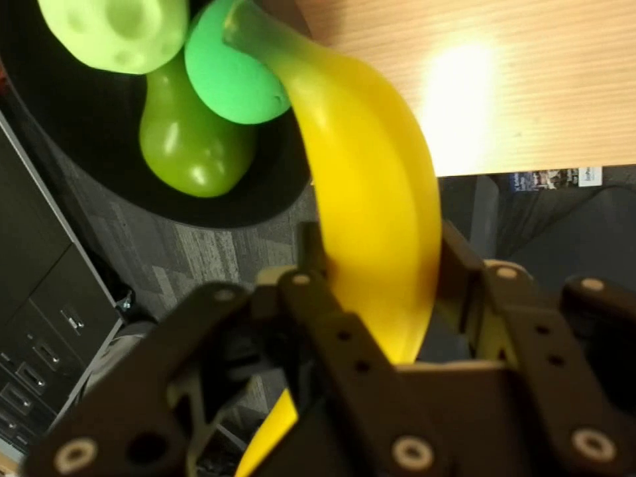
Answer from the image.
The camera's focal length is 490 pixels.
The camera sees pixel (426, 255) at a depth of 5.5 in.
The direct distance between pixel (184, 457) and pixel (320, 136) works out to 3.4 in.
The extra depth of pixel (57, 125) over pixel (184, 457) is 7.9 in.
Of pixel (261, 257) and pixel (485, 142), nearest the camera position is pixel (485, 142).
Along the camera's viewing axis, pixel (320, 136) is 5.2 in out.
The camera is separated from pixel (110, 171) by 11.6 in.
